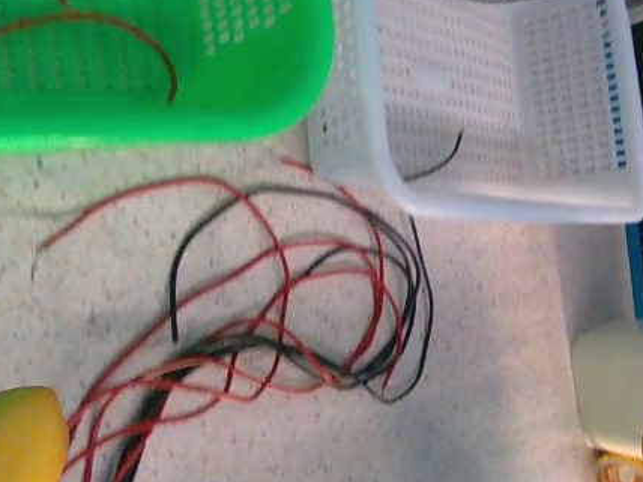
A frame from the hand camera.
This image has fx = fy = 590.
### the camera and pixel (637, 218) more than 40 inches apart?
no

### the camera and the green basket at (239, 89) more than 30 inches apart?
no

### the camera and pixel (347, 379) more than 20 inches apart?
no

### the camera and pixel (422, 452) more than 8 inches apart?
yes

